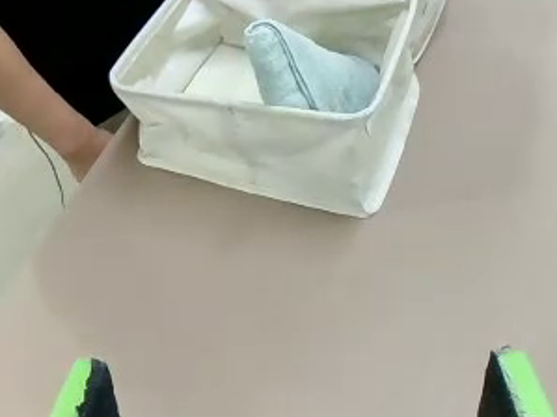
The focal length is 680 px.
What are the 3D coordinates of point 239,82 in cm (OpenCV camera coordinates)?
(-4.8, -15.2, 80.7)

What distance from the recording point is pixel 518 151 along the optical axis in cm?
71.5

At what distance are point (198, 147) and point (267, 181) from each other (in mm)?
79

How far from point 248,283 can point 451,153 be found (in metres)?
0.27

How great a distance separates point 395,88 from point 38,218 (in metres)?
1.45

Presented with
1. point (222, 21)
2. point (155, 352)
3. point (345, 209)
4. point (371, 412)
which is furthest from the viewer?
point (222, 21)

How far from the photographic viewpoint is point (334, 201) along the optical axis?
0.68 meters

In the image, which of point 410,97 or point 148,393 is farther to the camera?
point 410,97

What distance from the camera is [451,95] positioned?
772mm

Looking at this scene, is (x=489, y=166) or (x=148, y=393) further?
(x=489, y=166)

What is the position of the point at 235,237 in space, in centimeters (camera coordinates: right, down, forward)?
(-4.3, 2.9, 68.2)

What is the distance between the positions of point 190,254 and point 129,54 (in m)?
0.22

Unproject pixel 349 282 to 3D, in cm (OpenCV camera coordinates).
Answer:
(6.8, 7.0, 64.0)

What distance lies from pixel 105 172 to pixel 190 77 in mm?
164

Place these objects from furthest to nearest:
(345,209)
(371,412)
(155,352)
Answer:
(345,209) > (155,352) > (371,412)

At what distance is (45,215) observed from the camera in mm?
1883

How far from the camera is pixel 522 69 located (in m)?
0.79

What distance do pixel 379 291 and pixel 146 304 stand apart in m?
0.23

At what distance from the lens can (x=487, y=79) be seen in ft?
2.57

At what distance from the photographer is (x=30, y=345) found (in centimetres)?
62.9

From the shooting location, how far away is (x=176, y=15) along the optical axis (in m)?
0.77

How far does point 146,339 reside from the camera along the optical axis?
2.046ft

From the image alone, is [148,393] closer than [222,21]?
Yes
